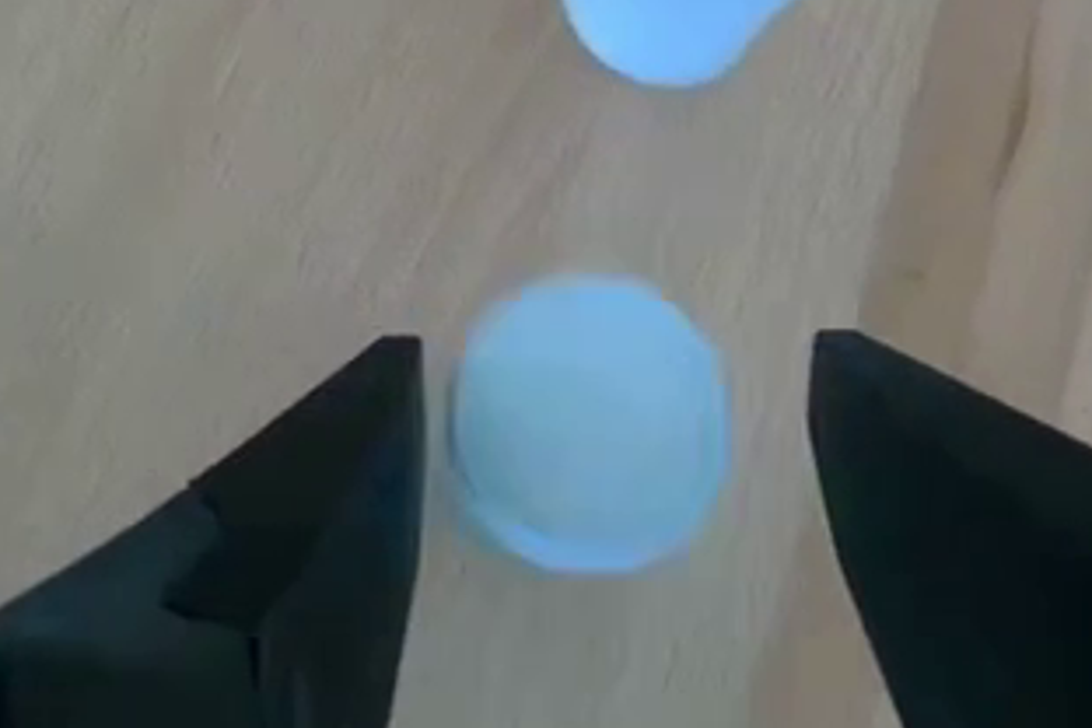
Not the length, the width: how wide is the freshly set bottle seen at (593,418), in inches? Around 1.0 inches across.
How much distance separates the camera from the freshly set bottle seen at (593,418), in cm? It's about 10.3 centimeters away.
